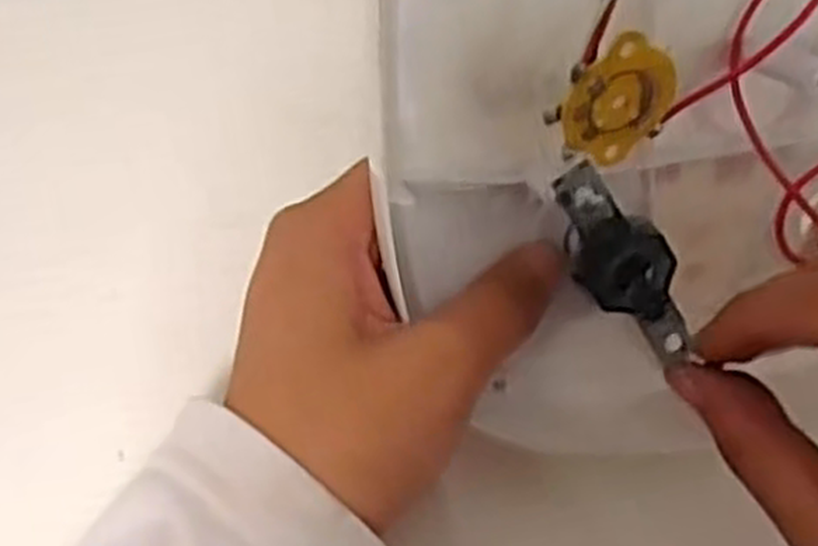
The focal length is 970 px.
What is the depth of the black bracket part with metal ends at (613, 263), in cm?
22.7
